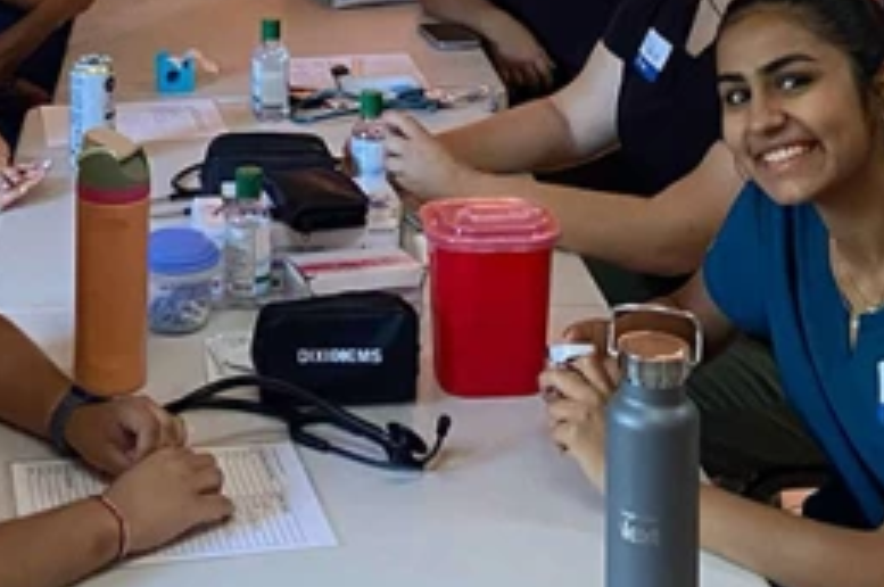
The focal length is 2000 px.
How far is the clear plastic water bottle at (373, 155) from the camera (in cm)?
251.8
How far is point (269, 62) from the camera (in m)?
3.018
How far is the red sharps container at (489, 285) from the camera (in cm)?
190.2
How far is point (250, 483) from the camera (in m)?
1.711
